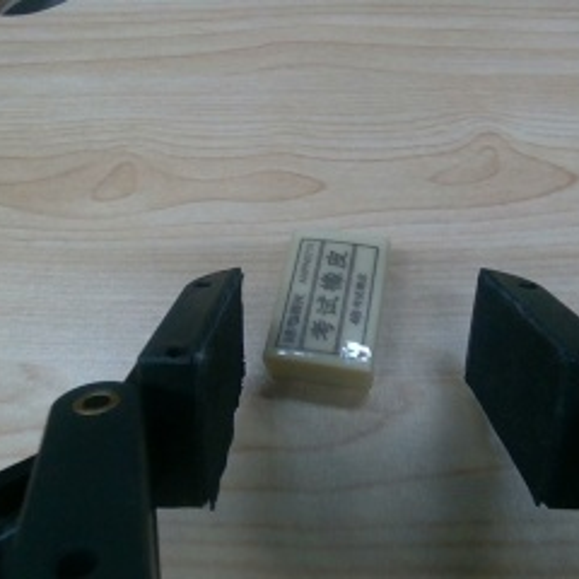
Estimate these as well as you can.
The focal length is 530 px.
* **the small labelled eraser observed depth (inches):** 4
